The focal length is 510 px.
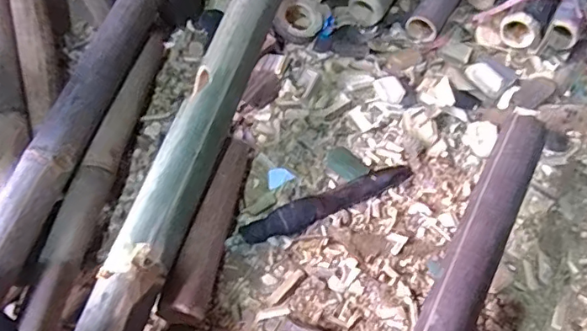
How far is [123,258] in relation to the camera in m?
0.575

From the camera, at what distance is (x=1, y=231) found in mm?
599

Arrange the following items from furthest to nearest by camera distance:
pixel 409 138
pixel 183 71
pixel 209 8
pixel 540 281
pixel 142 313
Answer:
pixel 209 8
pixel 183 71
pixel 409 138
pixel 540 281
pixel 142 313

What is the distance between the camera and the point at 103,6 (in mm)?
788

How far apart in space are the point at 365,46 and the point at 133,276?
1.656 feet

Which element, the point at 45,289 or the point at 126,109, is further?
the point at 126,109

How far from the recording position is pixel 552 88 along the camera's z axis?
2.601 ft

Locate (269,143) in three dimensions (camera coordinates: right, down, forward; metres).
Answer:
(-0.035, -0.032, 0.769)

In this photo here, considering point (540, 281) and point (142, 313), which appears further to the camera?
point (540, 281)

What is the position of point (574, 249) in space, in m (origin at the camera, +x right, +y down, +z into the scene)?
(0.386, 0.116, 0.674)

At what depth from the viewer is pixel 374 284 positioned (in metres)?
0.651

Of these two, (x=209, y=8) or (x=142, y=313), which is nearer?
(x=142, y=313)

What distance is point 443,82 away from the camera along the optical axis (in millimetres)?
779

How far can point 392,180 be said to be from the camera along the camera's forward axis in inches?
28.42

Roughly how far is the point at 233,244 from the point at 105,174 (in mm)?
185

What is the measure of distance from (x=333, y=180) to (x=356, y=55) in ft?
0.761

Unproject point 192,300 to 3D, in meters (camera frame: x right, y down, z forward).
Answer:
(-0.116, 0.156, 0.602)

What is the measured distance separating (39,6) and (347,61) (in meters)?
0.474

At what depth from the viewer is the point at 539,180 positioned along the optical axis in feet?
2.371

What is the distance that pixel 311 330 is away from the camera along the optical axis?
0.579 meters

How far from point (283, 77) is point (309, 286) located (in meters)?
0.342

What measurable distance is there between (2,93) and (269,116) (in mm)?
371

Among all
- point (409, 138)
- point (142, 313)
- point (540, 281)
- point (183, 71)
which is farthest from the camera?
point (183, 71)
